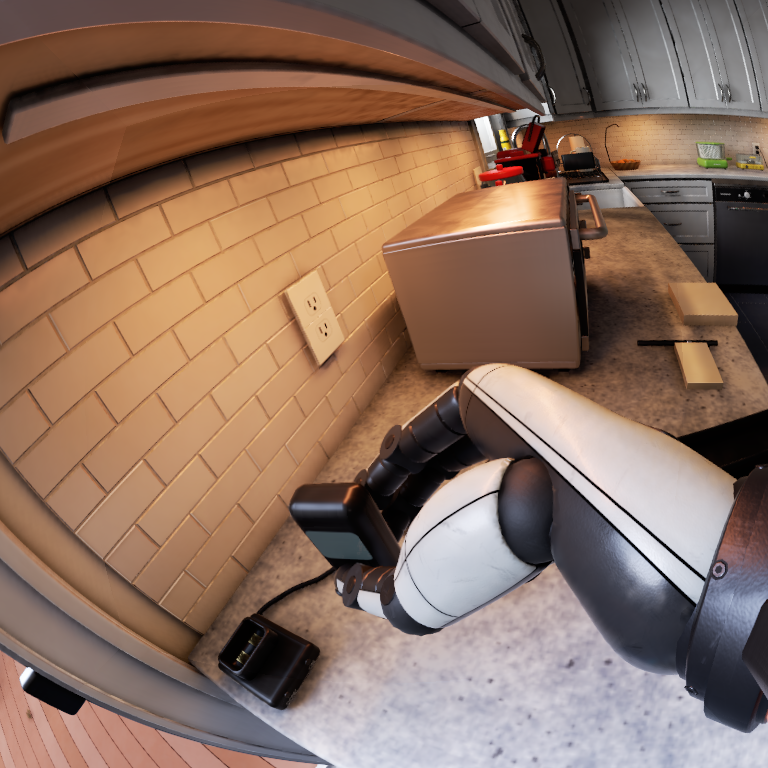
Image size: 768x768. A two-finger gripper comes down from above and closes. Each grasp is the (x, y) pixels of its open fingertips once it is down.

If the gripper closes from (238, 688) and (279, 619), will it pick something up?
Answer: Yes

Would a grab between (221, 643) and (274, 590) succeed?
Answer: No

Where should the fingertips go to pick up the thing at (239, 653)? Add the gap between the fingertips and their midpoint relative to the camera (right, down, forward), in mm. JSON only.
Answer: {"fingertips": [[243, 692], [284, 622]], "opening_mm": 90, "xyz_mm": [-119, 273, 298]}

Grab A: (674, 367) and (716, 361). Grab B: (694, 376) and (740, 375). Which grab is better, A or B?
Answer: A

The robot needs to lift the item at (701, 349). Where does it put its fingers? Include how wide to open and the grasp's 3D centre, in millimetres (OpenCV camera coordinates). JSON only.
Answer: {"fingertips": [[674, 366], [717, 361]], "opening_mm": 82, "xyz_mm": [477, -30, 445]}

